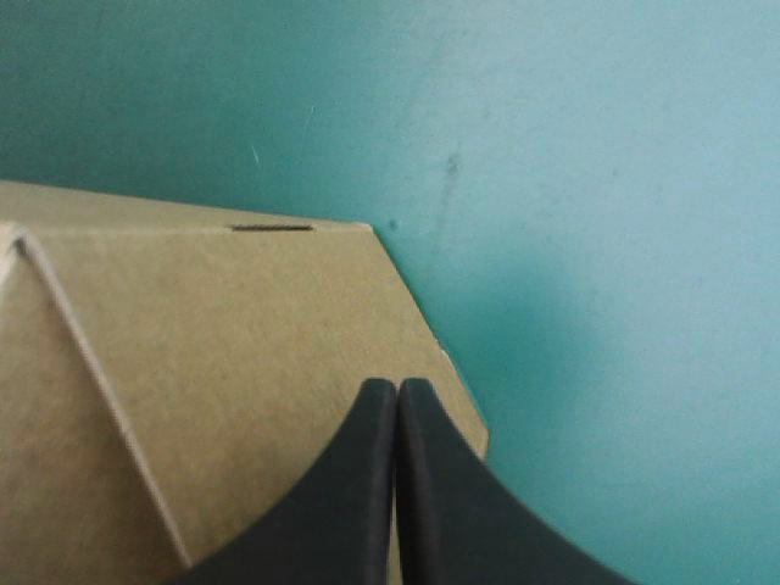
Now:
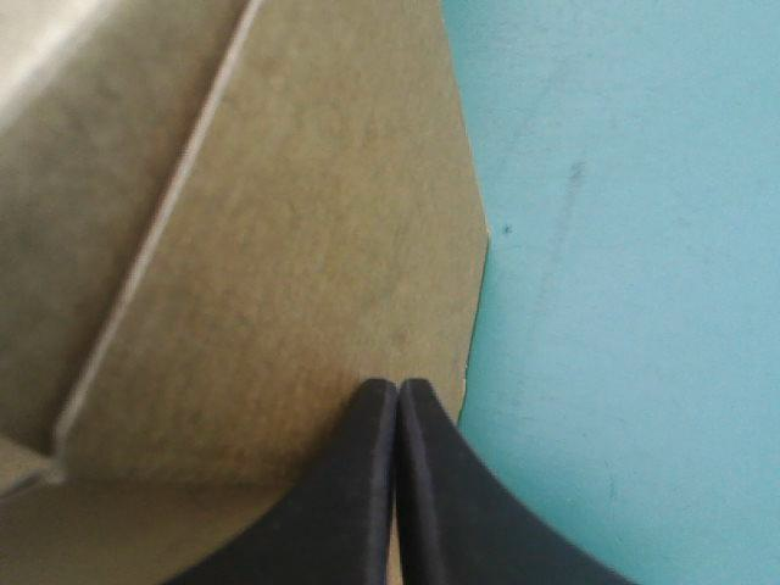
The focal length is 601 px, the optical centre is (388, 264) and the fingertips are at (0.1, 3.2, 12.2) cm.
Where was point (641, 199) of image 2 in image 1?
[510, 191]
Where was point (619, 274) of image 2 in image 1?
[491, 264]
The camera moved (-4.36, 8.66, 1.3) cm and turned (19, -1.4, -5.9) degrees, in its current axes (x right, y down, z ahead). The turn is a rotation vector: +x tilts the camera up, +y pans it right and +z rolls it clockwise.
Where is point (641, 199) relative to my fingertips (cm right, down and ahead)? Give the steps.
In image 1: (510, 191)
Lens distortion: small
With the camera's turn undone = (510, 191) rotated by (-19, 1.4, 5.9) degrees = (524, 407)
Disparity in y = 407 - 199 = 208 px
Pixels from centre = 407 - 264 = 143 px
Depth = (focal length · move down - pixels from centre · move ahead) / disparity = (601 · 8.66 - 143 · 1.3) / 208 = (5204.66 - 185.9) / 208 = 5018.76 / 208 = 24.1 cm
Right of the camera = (x - centre x) · depth / focal length = (641 - 388) · 24.1 / 601 = 10.1 cm
Down from the camera = (y - centre y) · depth / focal length = (199 - 264) · 24.1 / 601 = -2.6 cm
From the fingertips = (right, down, depth) - fingertips = (10.1, -2.6, 24.1) - (0.1, 3.2, 12.2) = (10.0, -5.8, 11.9) cm
Between the fingers? no
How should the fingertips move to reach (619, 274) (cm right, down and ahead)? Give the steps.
In image 1: (491, 264)
Lens distortion: small
With the camera's turn undone = (491, 264) rotated by (-19, 1.4, 5.9) degrees = (502, 484)
Disparity in y = 484 - 274 = 210 px
Pixels from centre = 484 - 264 = 220 px
Depth = (focal length · move down - pixels from centre · move ahead) / disparity = (601 · 8.66 - 220 · 1.3) / 210 = (5204.66 - 286) / 210 = 4918.66 / 210 = 23.4 cm
Right of the camera = (x - centre x) · depth / focal length = (619 - 388) · 23.4 / 601 = 9.0 cm
Down from the camera = (y - centre y) · depth / focal length = (274 - 264) · 23.4 / 601 = 0.4 cm
From the fingertips = (right, down, depth) - fingertips = (9.0, 0.4, 23.4) - (0.1, 3.2, 12.2) = (8.9, -2.8, 11.2) cm
Between the fingers? no
